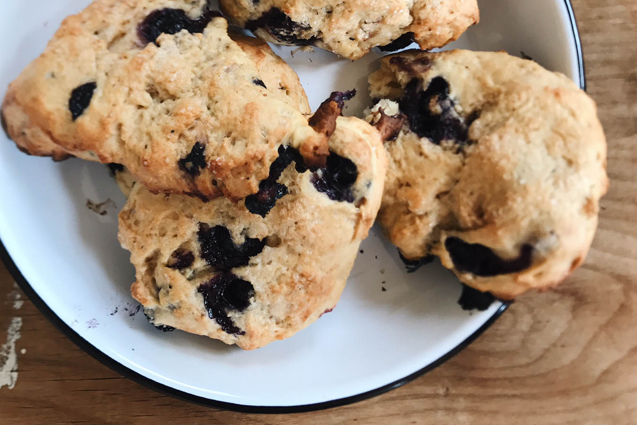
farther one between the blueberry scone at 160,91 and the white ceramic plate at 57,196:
the white ceramic plate
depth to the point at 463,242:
261 millimeters
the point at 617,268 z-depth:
311 millimeters
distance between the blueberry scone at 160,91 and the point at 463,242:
112 millimeters
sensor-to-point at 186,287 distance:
262 millimeters
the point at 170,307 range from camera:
266 millimeters
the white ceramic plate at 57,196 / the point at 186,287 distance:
69 millimeters
